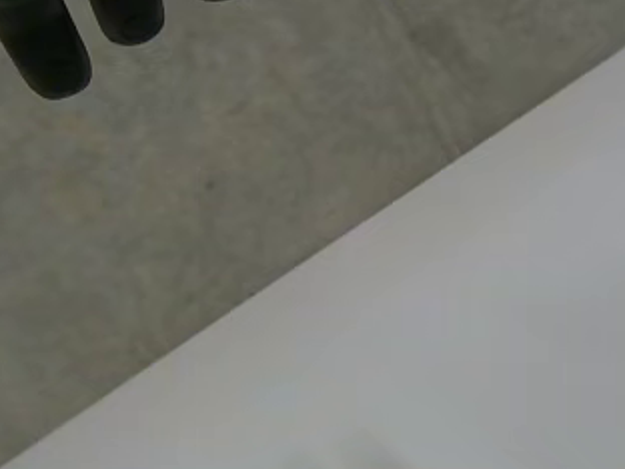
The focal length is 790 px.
The spot at pixel [209, 239] has a depth from the camera of 26.4 inches.
The spot at pixel [337, 295] is at a depth of 22.5 inches.
Behind the spot at pixel [361, 411], at a greater camera distance, sits the spot at pixel [139, 143], by 9.9 inches.
